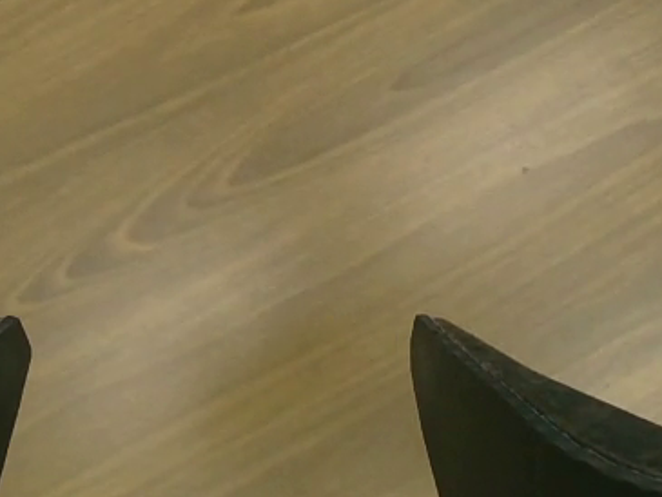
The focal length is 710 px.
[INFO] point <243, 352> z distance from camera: 343 mm.
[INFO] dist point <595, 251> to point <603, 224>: 14 mm.
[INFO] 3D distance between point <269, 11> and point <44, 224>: 157 mm.
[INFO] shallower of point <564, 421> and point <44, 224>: Point <564, 421>.
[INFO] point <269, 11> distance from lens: 362 mm.
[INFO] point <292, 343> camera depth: 346 mm.
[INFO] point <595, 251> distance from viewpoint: 363 mm.
